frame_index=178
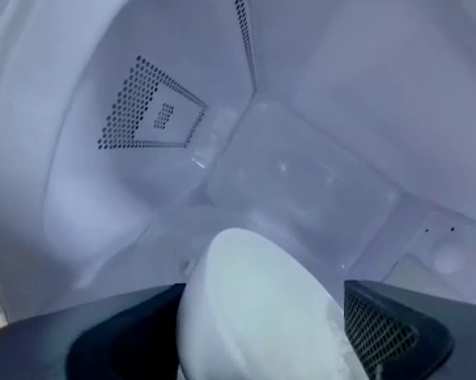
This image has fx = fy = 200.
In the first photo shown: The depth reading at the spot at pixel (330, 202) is twenty-seven centimetres.
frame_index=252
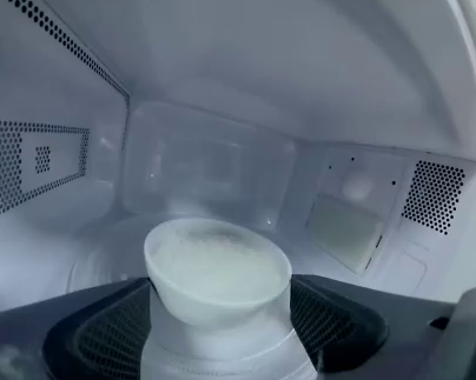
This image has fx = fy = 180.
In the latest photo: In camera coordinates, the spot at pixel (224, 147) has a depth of twenty-seven centimetres.
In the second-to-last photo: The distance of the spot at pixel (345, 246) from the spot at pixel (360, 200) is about eight centimetres.
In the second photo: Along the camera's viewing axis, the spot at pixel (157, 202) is twenty-five centimetres out.
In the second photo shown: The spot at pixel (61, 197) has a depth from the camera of eleven centimetres.
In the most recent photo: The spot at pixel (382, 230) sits sixteen centimetres from the camera.
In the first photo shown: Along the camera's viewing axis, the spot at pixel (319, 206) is twenty-eight centimetres out.
